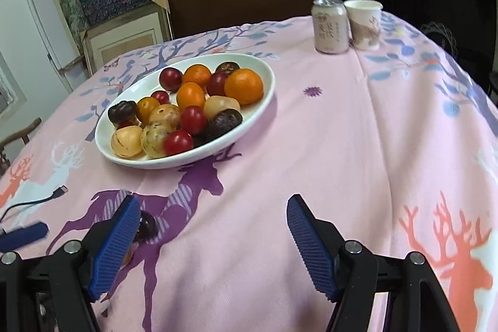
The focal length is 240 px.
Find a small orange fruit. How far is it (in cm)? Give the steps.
Location: (148, 103)
Endpoints: (138, 119), (152, 97)
Apparent size = √((152 − 138)² + (119 − 97)²) = 26 px
True size ≈ 3.5 cm
Depth = focal length × true size ÷ apparent size = 240 × 3.5 ÷ 26 = 32.3 cm
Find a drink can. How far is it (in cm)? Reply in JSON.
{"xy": [329, 18], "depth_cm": 33.1}
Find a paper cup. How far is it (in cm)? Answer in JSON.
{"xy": [365, 13], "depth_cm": 30.8}
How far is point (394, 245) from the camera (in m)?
0.12
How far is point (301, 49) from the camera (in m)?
0.41
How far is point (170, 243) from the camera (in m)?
0.20
